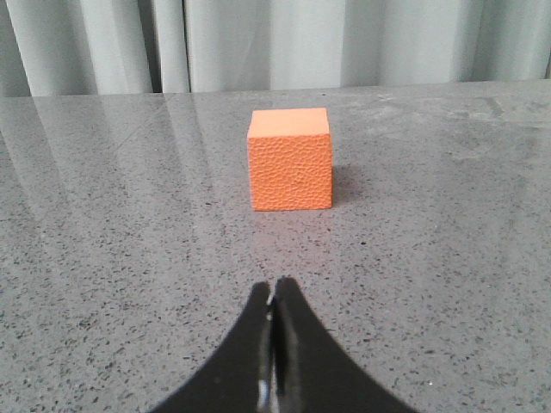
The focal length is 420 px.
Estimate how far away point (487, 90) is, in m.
0.58
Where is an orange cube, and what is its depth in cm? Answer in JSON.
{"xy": [287, 139], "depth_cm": 29.3}
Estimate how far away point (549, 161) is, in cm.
37.4
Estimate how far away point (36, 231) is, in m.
0.31
